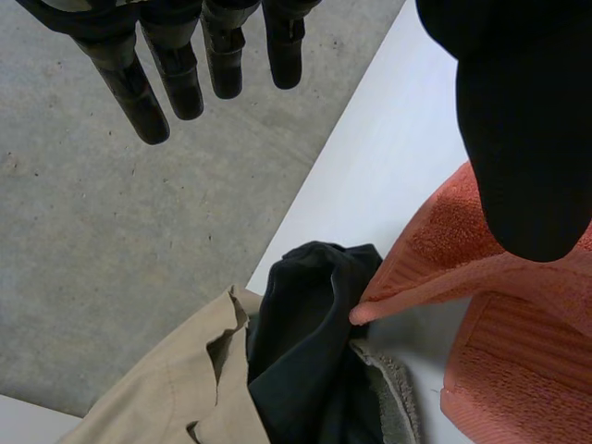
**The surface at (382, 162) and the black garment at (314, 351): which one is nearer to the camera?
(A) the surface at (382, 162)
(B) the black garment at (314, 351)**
B

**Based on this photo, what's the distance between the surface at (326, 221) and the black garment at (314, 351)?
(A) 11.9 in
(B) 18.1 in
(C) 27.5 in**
A

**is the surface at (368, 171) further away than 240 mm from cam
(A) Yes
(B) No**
A

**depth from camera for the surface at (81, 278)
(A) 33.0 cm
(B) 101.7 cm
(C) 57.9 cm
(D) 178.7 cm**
C

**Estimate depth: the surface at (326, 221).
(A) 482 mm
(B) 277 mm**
A

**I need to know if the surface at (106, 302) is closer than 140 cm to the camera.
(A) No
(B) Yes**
B

